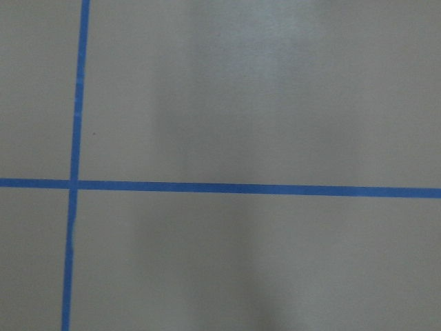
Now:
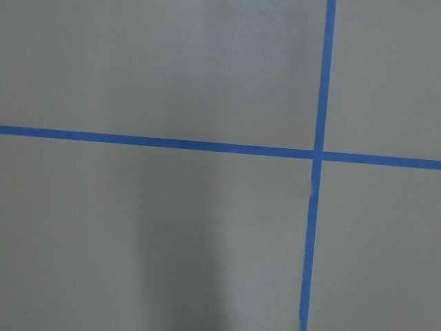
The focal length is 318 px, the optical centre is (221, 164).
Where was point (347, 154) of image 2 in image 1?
out of view
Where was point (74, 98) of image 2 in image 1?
[185, 148]
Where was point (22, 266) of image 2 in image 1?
out of view
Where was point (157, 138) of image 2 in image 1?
[280, 185]
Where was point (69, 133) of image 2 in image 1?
[182, 185]
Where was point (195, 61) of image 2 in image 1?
[316, 98]
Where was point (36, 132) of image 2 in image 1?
[147, 186]
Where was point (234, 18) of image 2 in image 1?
[356, 49]
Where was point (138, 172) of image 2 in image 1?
[262, 224]
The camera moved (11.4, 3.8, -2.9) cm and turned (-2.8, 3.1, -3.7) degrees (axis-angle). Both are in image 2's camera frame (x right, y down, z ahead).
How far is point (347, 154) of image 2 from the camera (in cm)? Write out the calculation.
Same point in image 1: out of view, so can't triangulate
Estimated depth ≈ 35.2 cm
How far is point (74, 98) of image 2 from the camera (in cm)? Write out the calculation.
Same point in image 1: (185, 148)
Lens distortion: small
Corrected for the turn = (185, 148) rotated by (2.8, -3.1, 3.7) degrees = (169, 129)
Disparity in x = 169 - 74 = 95 px
Pixels from centre = 169 - 221 = -52 px
Depth = (focal length * move right - pixels from centre * move ahead) / disparity = (318 * 11.4 - (-52) * (-2.9)) / 95 = (3625.2 - 150.8) / 95 = 3474.4 / 95 = 36.6 cm
